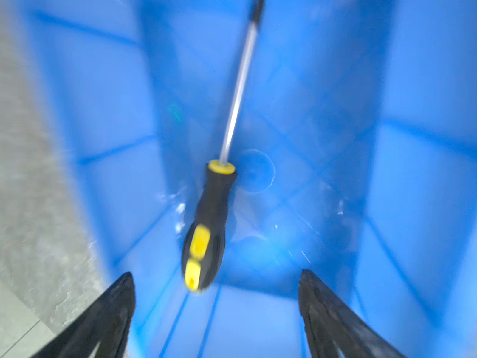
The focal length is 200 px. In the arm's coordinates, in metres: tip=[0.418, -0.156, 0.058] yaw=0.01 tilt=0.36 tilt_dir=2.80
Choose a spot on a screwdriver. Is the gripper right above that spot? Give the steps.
Screwdriver: at (207, 228)
Spot straight below the gripper: (236, 233)
Error right in the image ≈ -0.011 m
Error up in the image ≈ 0.015 m
Image right, in the arm's axes = (cos(yaw), sin(yaw)) = (cos(0.01), sin(0.01)) = (1.000, 0.010)
Image up, in the arm's axes = (-sin(yaw), cos(yaw)) = (-0.010, 1.000)
Move = error right * image right + error up * image up = -0.011 * (1.000, 0.010) + 0.015 * (-0.010, 1.000) = (-0.011, 0.015) m
New position = tip + move = (0.418, -0.156) + (-0.011, 0.015) = (0.407, -0.141) m
Distance to move = sqrt((-0.011)^2 + 0.015^2) = 0.019 m
Lined up (within 0.02 m)? 0.019 < 0.02, so yes
